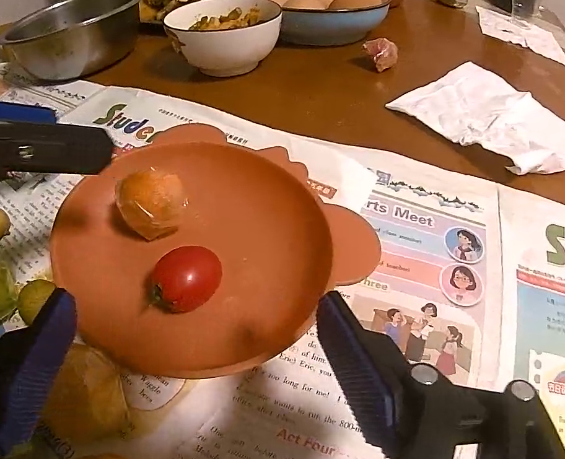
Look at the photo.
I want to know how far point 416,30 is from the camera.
444 mm or so.
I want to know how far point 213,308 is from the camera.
179 mm or so.
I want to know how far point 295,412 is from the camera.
150 mm or so.
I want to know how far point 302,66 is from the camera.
359 mm or so.
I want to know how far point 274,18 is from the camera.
302 mm or so.
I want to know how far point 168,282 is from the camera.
161 mm or so.
